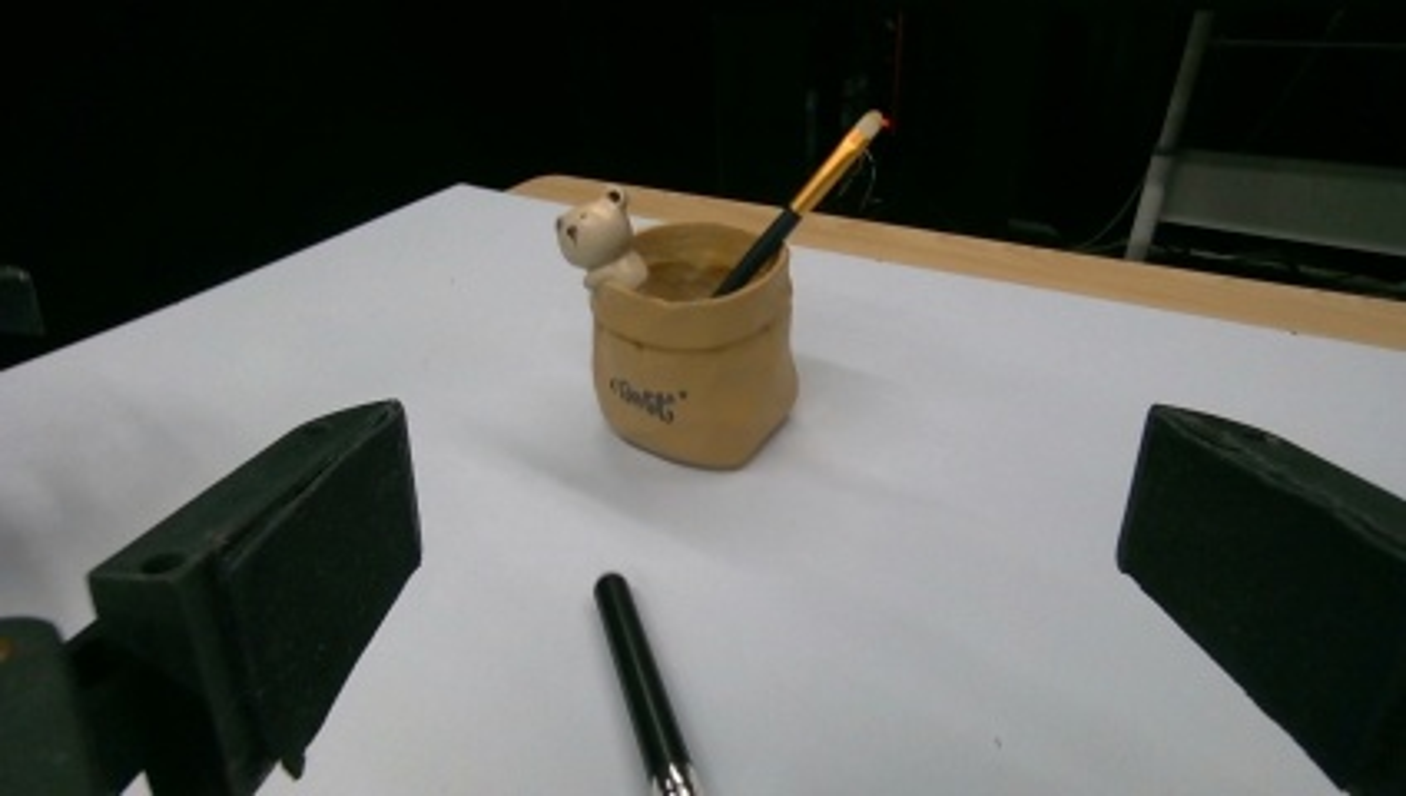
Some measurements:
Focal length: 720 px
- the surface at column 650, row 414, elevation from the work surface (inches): 1.0
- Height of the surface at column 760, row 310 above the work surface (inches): 2.6
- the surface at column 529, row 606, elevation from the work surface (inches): 0.0
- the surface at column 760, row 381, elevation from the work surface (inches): 1.4
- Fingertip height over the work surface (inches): 4.6
